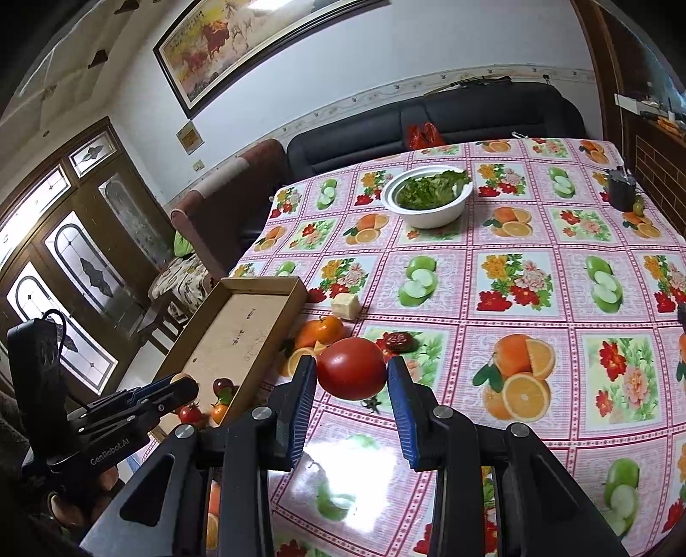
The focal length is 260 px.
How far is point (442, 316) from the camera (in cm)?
28.2
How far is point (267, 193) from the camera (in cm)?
165.9
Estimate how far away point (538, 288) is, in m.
0.25
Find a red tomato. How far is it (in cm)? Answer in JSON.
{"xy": [351, 372], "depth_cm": 11.7}
